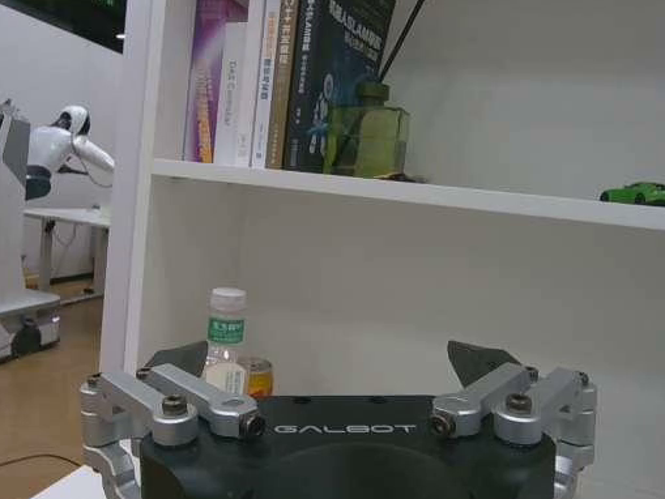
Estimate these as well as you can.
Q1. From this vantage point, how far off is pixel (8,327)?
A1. 2.60 m, roughly.

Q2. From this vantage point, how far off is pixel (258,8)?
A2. 0.57 m, roughly.

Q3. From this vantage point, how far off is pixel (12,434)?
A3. 1.97 m, roughly.

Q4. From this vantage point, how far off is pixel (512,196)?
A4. 0.46 m, roughly.

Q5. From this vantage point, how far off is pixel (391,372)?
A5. 0.75 m, roughly.

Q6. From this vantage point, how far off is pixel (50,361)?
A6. 2.71 m, roughly.

